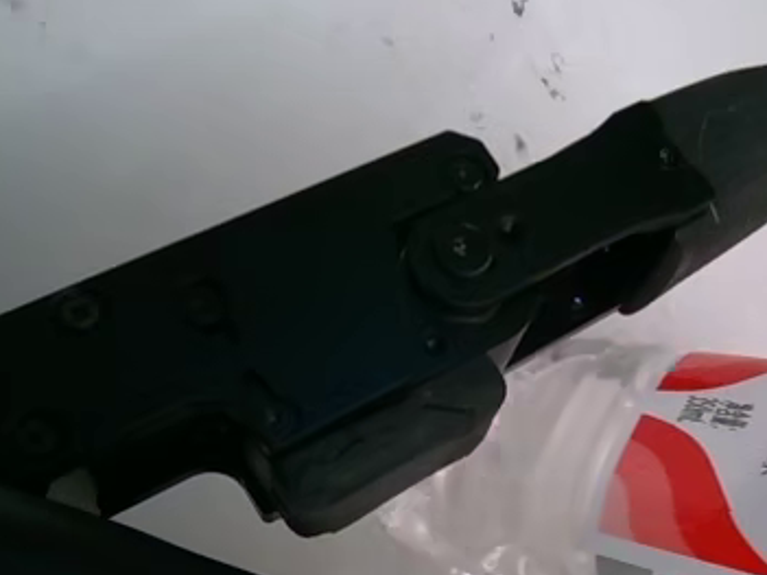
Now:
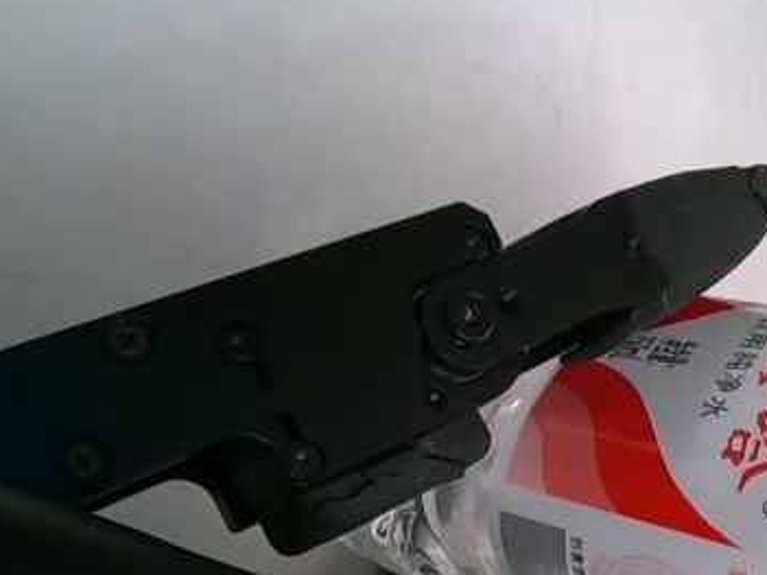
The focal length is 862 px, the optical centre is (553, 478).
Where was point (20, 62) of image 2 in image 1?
hidden
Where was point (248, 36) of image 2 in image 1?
hidden
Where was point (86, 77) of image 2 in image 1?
hidden
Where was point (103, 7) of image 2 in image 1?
hidden
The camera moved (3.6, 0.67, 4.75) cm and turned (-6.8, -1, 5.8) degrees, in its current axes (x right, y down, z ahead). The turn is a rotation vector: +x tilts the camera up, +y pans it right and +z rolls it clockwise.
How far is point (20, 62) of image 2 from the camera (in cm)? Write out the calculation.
Same point in image 1: hidden, so can't triangulate
Estimated depth ≈ 12.6 cm
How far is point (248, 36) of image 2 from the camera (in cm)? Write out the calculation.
Same point in image 1: hidden, so can't triangulate
Estimated depth ≈ 15.2 cm
